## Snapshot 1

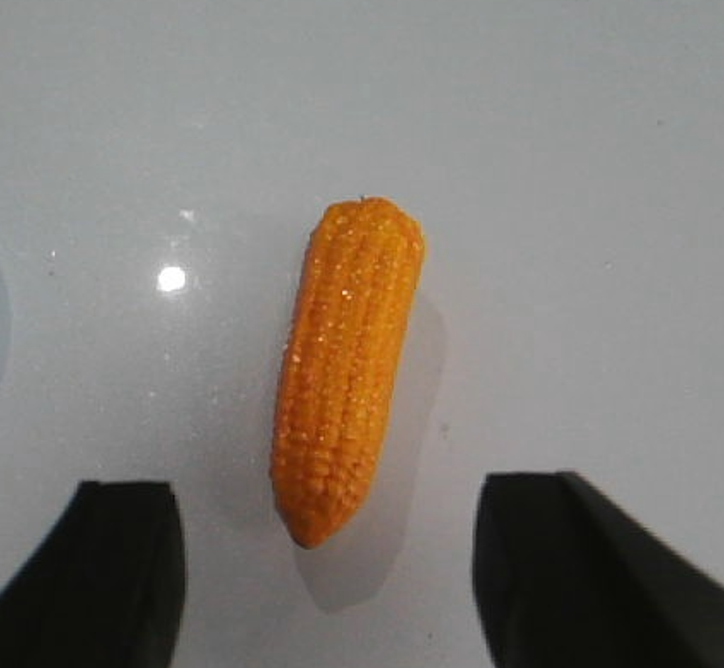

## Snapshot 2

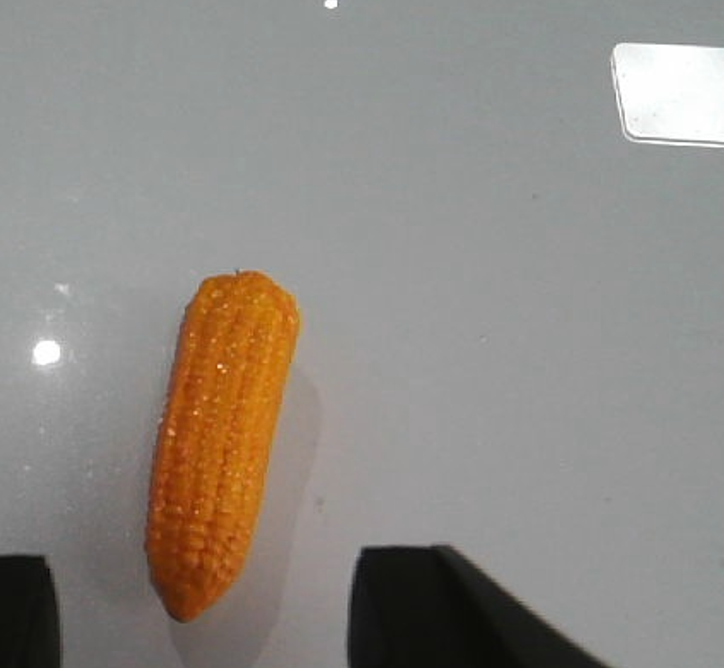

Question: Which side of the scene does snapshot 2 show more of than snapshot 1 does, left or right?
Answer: right

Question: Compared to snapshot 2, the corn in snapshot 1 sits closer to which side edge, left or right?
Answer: right

